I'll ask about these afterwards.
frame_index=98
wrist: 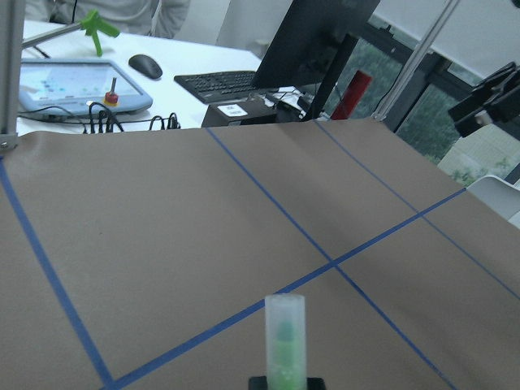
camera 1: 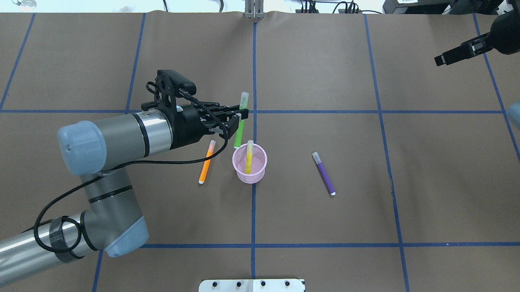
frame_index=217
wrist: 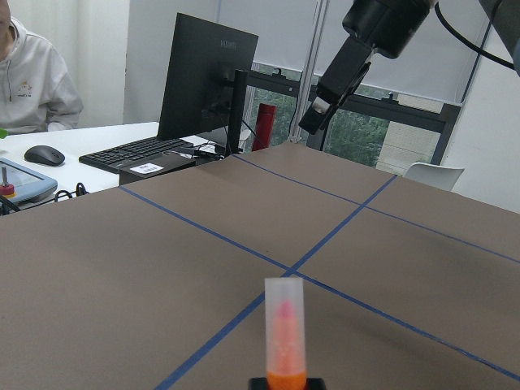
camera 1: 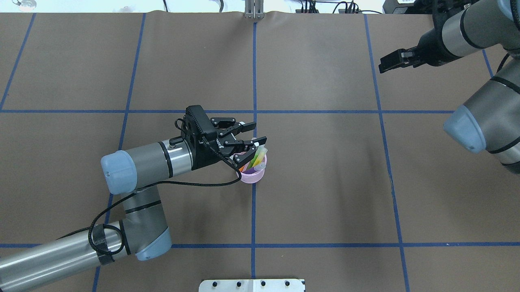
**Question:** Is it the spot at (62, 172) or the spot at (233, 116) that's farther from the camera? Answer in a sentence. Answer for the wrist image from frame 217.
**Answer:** Of the spot at (62, 172) and the spot at (233, 116), the one with the larger depth is the spot at (233, 116).

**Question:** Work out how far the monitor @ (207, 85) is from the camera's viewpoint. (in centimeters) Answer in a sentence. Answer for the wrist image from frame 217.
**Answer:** Measured from the camera, the monitor @ (207, 85) is 110.1 centimetres away.

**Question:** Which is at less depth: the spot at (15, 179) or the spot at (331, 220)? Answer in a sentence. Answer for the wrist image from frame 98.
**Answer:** Between the spot at (331, 220) and the spot at (15, 179), the nearer to the camera turns out to be the spot at (15, 179).

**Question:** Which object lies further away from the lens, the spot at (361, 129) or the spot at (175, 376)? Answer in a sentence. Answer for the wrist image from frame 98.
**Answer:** Of the spot at (361, 129) and the spot at (175, 376), the camera is farther from the spot at (361, 129).

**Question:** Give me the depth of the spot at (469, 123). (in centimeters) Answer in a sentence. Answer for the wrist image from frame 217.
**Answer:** As far as I can tell, the spot at (469, 123) is 216.5 centimetres from the camera.

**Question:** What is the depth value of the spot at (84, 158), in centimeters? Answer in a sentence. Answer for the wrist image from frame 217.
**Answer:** The camera sees the spot at (84, 158) at a depth of 111.7 centimetres.

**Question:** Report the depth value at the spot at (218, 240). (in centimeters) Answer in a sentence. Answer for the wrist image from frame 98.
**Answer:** The spot at (218, 240) is at a depth of 54.8 centimetres.

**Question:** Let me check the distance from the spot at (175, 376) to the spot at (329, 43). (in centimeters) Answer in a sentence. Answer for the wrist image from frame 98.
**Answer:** The actual distance between the spot at (175, 376) and the spot at (329, 43) is close to 97.7 centimetres.

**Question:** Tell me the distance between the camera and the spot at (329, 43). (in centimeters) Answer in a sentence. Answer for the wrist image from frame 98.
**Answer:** Looking through the camera, the spot at (329, 43) is about 108.1 centimetres away.

